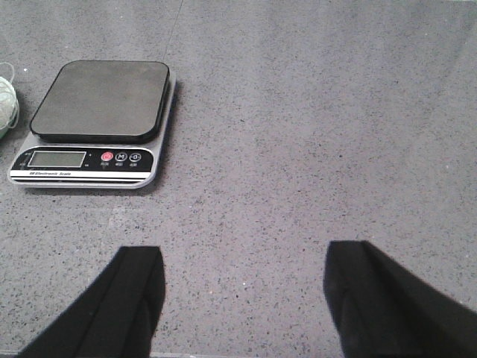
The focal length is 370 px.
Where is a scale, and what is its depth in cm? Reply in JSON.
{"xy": [98, 124], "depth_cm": 39.8}
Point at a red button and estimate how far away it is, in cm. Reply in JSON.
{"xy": [106, 156], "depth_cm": 38.4}
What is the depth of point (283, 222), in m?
0.36
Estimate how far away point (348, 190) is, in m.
0.38
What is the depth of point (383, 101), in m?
0.48
